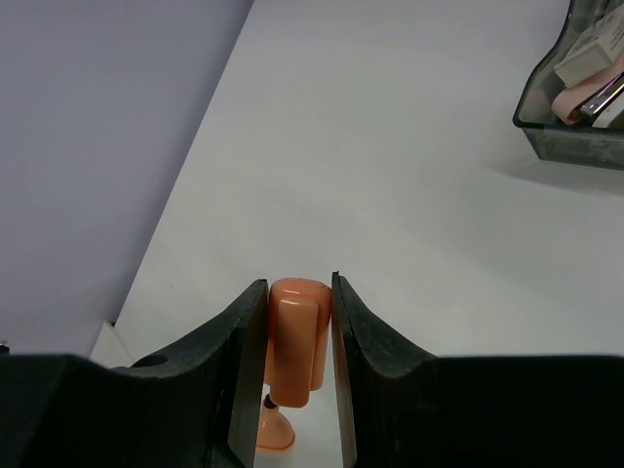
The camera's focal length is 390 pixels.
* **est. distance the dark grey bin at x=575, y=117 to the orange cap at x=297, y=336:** 24.7 cm
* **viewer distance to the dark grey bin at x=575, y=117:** 25.5 cm
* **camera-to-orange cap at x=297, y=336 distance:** 12.9 cm
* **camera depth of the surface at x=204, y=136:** 57.0 cm
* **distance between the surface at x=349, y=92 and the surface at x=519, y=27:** 16.5 cm
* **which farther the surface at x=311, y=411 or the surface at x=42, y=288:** the surface at x=42, y=288
